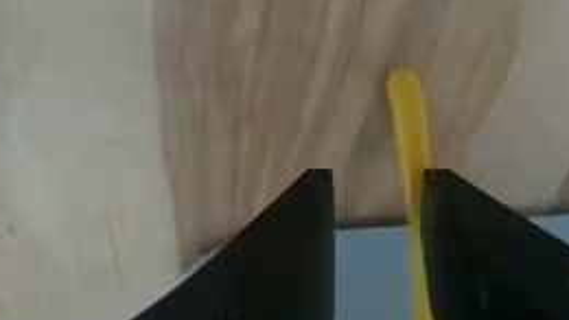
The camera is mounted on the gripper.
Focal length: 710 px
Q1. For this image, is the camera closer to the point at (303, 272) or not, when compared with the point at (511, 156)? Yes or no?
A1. yes

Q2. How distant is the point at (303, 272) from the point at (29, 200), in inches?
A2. about 3.6 inches

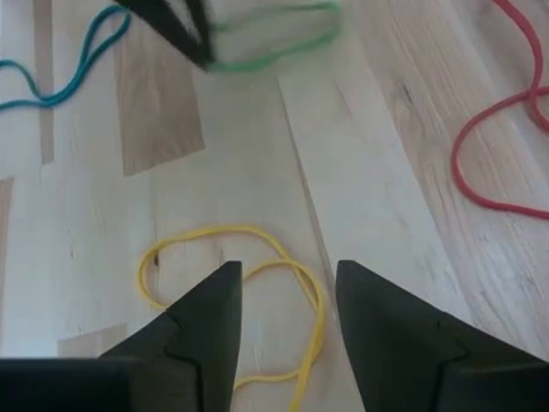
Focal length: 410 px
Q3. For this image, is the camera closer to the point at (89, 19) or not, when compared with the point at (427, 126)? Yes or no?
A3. no

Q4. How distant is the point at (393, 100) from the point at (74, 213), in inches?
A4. about 6.6 inches

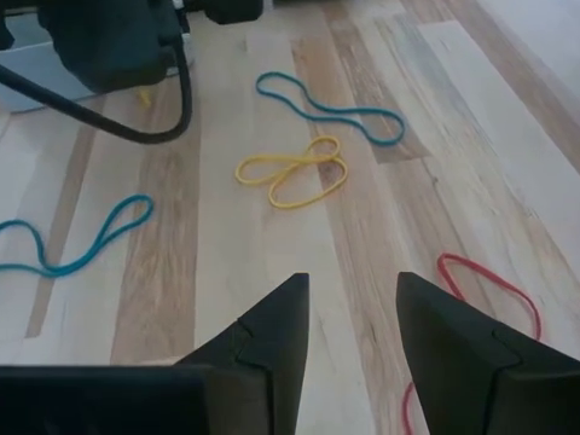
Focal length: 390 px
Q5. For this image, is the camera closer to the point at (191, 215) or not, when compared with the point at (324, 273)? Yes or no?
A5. no

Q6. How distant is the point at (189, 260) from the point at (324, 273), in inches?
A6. about 3.4 inches

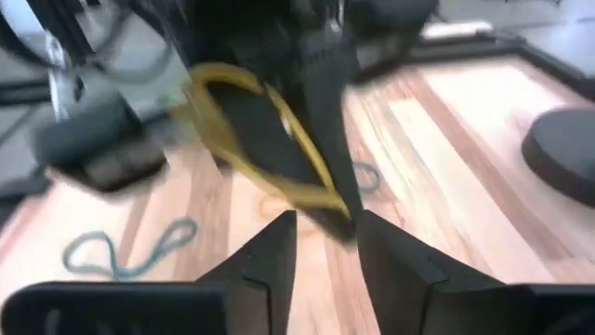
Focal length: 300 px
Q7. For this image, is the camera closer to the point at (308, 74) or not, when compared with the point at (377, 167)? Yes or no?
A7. yes

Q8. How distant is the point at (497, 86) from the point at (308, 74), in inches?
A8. about 18.0 inches

